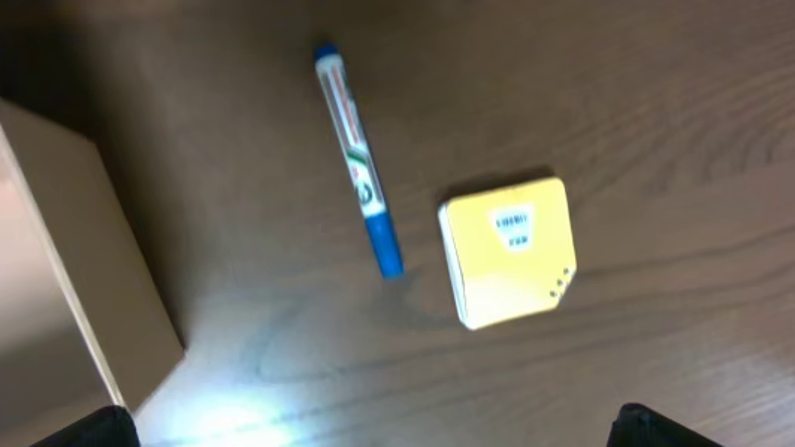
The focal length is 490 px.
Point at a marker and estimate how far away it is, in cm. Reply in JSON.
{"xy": [329, 62], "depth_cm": 27.3}
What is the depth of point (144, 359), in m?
0.224
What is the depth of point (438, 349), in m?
0.316
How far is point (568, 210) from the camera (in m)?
0.321
